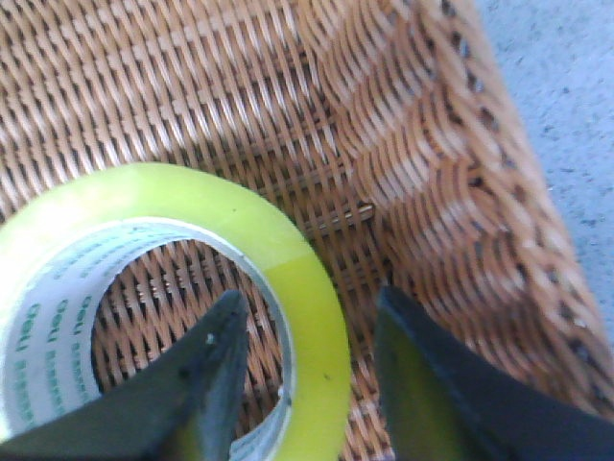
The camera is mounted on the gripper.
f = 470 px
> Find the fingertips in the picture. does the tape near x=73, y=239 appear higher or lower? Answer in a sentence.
In the picture, the tape near x=73, y=239 appears higher than the fingertips.
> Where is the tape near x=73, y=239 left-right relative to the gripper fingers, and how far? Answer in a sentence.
The side-to-side move that centers the gripper on the tape near x=73, y=239 is 0.061 m to the left.
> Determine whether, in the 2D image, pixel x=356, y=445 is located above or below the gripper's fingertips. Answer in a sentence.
In the 2D image, pixel x=356, y=445 is below the gripper's fingertips.
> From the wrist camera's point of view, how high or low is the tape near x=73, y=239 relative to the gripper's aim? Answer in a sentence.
In gripper coordinates, the vertical delta from the gripper's pointing axis to the tape near x=73, y=239 is 0.021 m up.
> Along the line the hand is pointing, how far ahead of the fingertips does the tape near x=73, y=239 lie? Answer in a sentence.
For the fingertips to be even with the tape near x=73, y=239, the arm must advance 0.018 m.
